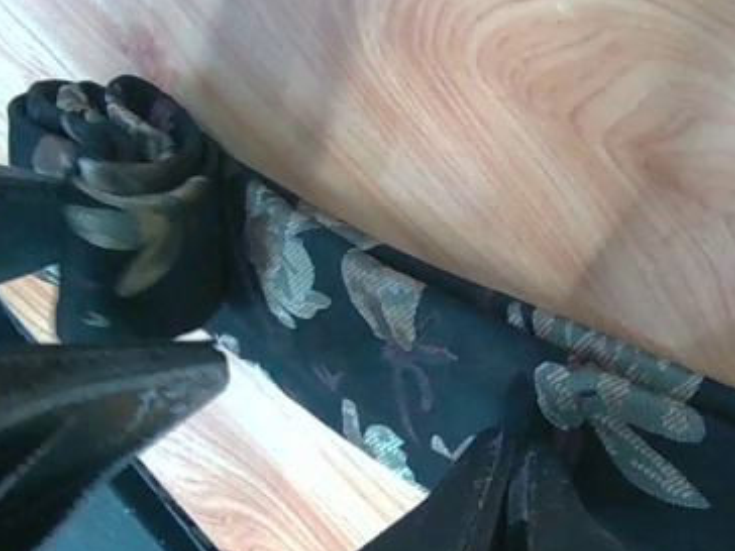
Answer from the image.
closer: pixel (606, 47) or pixel (461, 362)	pixel (606, 47)
pixel (103, 531) depth estimate (cm)	30
pixel (190, 138) depth from viewpoint (cm)	19
Distance (pixel (606, 47), pixel (103, 531)) (cm)	24
closer: pixel (67, 3) or pixel (612, 114)	pixel (612, 114)
direct distance pixel (461, 362)–pixel (67, 3) (cm)	13
distance camera to pixel (23, 410) (cm)	14
line length pixel (612, 114) to pixel (190, 138) (cm)	10
